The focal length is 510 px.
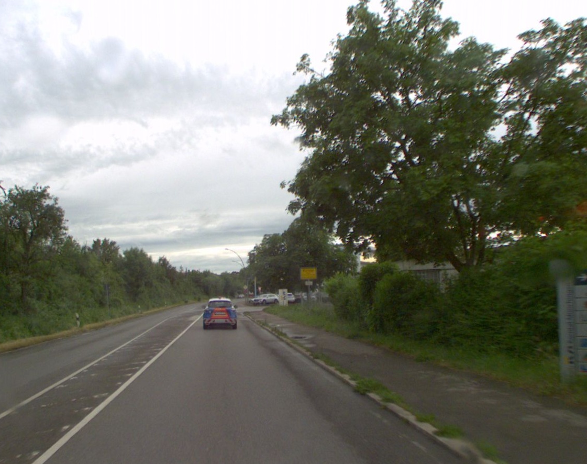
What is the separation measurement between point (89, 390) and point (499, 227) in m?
9.82

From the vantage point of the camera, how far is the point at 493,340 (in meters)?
11.6

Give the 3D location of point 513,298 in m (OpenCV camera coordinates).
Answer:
(4.30, 1.37, 10.89)

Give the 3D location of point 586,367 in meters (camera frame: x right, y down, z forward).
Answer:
(3.84, 1.84, 7.31)

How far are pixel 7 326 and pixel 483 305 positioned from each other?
2043 cm

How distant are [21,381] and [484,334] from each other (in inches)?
389

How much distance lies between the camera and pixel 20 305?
86.4 feet

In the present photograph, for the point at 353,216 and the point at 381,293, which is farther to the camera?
the point at 381,293

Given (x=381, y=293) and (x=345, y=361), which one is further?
(x=381, y=293)

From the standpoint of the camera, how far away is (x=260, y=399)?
7455 millimetres

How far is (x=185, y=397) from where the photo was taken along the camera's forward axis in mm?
7508

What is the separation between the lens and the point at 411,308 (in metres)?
16.1

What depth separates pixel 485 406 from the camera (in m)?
6.68

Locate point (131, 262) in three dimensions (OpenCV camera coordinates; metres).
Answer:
(-22.32, 3.97, 66.54)

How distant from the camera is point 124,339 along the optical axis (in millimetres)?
19885

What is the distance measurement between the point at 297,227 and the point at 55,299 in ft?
89.8

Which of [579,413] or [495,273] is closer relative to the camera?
[579,413]

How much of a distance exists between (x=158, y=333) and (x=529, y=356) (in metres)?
16.4

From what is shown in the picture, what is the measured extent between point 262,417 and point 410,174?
7777 mm

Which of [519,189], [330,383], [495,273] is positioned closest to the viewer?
[330,383]

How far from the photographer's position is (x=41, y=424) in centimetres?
566

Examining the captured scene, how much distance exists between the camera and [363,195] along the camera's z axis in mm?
16676

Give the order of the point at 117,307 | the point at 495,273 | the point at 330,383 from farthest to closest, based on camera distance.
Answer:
the point at 117,307
the point at 495,273
the point at 330,383
